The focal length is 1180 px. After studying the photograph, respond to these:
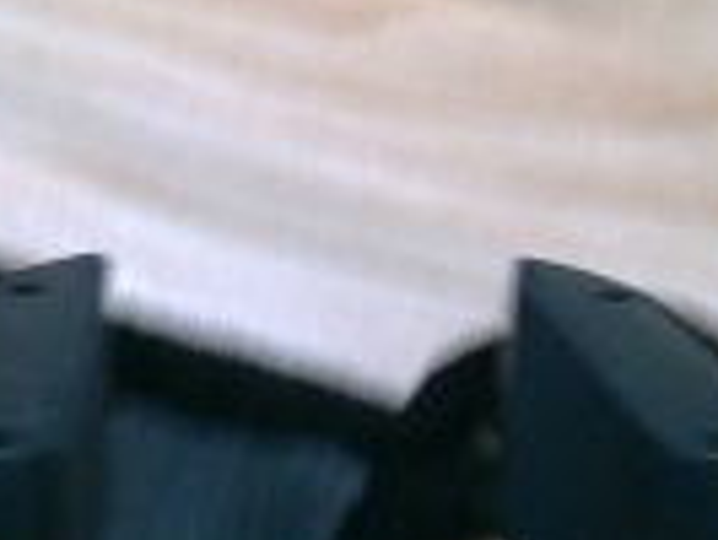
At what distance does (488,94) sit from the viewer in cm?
18.1

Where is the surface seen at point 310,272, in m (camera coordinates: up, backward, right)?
(0.000, -0.160, -0.007)

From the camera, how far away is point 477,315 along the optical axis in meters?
0.158

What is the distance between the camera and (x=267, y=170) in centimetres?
17.1

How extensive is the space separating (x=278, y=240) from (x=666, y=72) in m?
0.066

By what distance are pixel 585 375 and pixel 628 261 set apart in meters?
0.082

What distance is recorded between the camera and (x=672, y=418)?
0.076 m

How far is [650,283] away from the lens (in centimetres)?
16.1

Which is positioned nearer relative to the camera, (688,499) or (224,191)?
(688,499)

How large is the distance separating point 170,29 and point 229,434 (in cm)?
7.9

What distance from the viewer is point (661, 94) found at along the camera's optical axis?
18.3 cm

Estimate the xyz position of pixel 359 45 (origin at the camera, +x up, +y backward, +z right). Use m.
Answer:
(0.035, -0.187, -0.001)

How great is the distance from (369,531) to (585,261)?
0.059 m

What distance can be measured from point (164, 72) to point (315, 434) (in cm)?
7.3

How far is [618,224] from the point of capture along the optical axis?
0.168 metres

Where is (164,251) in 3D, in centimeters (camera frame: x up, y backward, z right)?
(0.3, -16.2, -2.7)

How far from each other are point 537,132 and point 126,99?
0.202 ft

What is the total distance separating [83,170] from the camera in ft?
0.558

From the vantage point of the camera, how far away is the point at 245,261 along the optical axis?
16.1cm

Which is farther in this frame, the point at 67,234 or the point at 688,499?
the point at 67,234
